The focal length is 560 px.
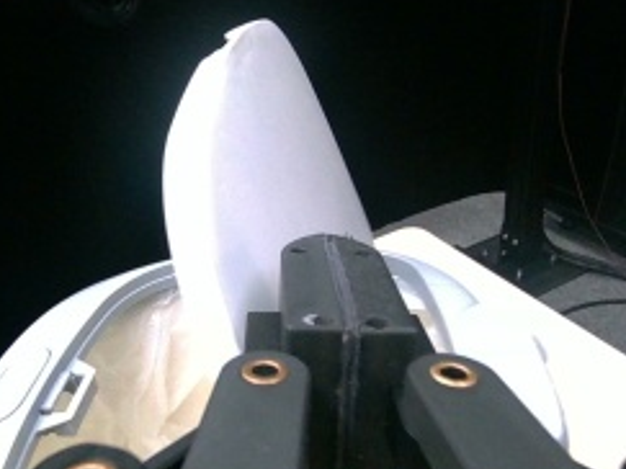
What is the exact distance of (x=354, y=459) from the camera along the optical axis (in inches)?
3.23

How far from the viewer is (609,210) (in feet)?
5.185

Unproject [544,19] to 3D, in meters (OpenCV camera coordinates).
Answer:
(0.553, -0.517, 1.390)

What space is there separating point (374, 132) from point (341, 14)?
1.047ft

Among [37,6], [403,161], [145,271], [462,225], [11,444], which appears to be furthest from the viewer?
[462,225]

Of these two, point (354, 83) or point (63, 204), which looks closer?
point (63, 204)

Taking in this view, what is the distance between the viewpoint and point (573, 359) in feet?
1.715

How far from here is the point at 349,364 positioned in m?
0.079

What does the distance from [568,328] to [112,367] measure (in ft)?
1.472

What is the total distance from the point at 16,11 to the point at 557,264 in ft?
5.005

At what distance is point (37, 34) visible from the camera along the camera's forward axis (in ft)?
3.211

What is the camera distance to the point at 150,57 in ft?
3.585

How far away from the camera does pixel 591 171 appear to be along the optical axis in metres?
1.570

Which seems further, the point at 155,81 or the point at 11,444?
the point at 155,81

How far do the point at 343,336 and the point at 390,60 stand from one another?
136.4 cm

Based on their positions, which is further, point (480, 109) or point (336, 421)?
point (480, 109)

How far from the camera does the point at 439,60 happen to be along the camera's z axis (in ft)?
4.675

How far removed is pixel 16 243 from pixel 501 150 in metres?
1.315

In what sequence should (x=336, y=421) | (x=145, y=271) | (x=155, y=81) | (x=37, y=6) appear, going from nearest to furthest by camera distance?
(x=336, y=421), (x=145, y=271), (x=37, y=6), (x=155, y=81)

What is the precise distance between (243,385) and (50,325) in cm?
20.9

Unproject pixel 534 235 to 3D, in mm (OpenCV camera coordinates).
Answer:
(648, 4, 1702)

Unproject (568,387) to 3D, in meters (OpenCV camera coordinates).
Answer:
(0.217, 0.132, 0.495)

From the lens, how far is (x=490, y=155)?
1.673 meters
